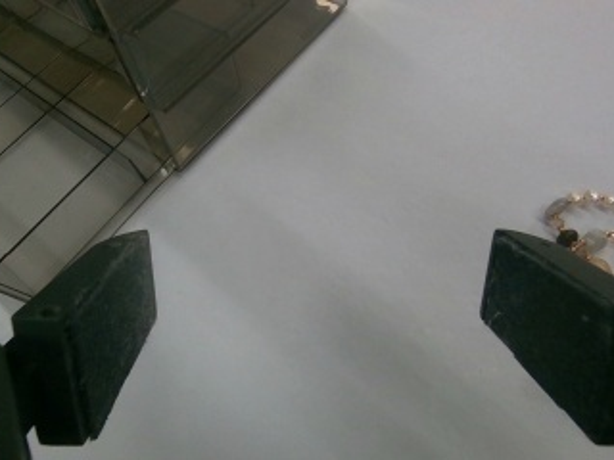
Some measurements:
farther one between point 538,209 and point 127,98: point 127,98
lens-to-point 555,334 distance: 77 millimeters
range to the drawer located at 14,181: 182 millimeters
point 135,106 z-depth: 199 millimeters
depth to point 54,179: 182 millimeters
camera-to-point 240,345 distance: 149 millimeters
depth at point 23,353: 60 millimeters
